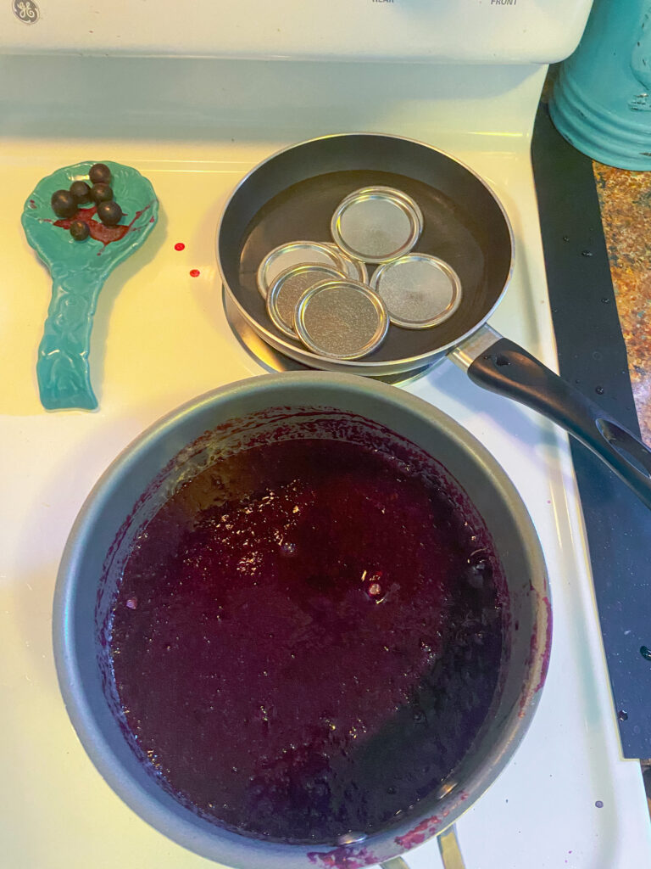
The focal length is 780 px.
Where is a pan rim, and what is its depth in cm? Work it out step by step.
Position in the image: (358, 363)
Endpoints: (220, 275), (512, 266)
Apparent span = √((512 − 220)² + (275 − 266)²) = 292 px
Real span ≈ 19.7 cm
Distance from the camera = focal length × real span ÷ apparent span = 780 × 19.7 ÷ 292 = 52.6 cm
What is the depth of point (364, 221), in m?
0.610
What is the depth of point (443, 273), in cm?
59.5
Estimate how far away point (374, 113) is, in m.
0.619
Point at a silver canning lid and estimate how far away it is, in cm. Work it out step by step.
Position in the image: (341, 319)
Endpoints: (295, 315), (388, 324)
Apparent span = √((388 − 295)² + (324 − 315)²) = 93 px
Real span ≈ 6.8 cm
Distance from the camera = focal length × real span ÷ apparent span = 780 × 6.8 ÷ 93 = 57.0 cm
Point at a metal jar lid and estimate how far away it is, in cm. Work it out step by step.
Position in the image: (418, 290)
Endpoints: (370, 279), (460, 299)
Apparent span = √((460 − 370)² + (299 − 279)²) = 92 px
Real span ≈ 6.9 cm
Distance from the camera = focal length × real span ÷ apparent span = 780 × 6.9 ÷ 92 = 58.5 cm
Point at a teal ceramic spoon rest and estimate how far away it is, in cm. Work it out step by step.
Position in the image: (80, 274)
Endpoints: (52, 409), (102, 160)
Apparent span = √((102 − 52)² + (409 − 160)²) = 254 px
Real span ≈ 18.7 cm
Distance from the camera = focal length × real span ÷ apparent span = 780 × 18.7 ÷ 254 = 57.4 cm
